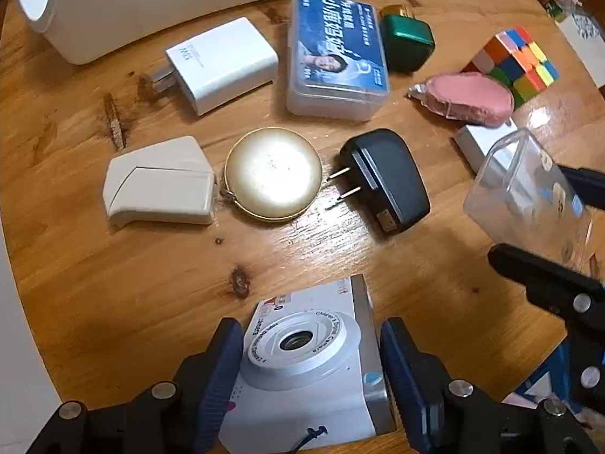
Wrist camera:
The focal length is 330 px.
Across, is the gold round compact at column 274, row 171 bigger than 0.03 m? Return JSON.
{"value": true}
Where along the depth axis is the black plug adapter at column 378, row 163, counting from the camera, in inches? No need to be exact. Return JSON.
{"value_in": 7}
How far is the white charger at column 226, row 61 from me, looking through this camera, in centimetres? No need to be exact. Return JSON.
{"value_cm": 16}
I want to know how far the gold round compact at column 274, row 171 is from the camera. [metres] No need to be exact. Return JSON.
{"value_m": 0.17}
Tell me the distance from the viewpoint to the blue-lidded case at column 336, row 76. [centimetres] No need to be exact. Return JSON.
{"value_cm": 16}
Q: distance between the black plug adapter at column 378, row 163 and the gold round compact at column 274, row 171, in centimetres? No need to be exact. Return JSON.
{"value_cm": 6}
